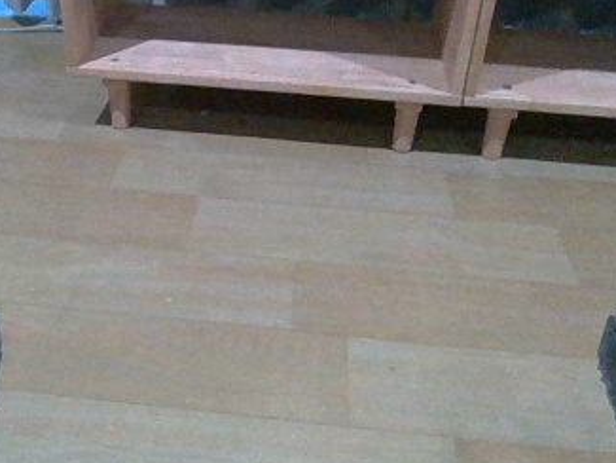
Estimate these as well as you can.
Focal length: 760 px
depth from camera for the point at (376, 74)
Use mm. 1204 mm
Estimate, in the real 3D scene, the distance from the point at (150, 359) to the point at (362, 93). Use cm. 54.8 cm
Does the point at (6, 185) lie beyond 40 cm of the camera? Yes
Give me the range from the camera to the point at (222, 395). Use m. 0.797 m
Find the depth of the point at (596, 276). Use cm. 100.4 cm
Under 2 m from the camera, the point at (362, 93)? Yes
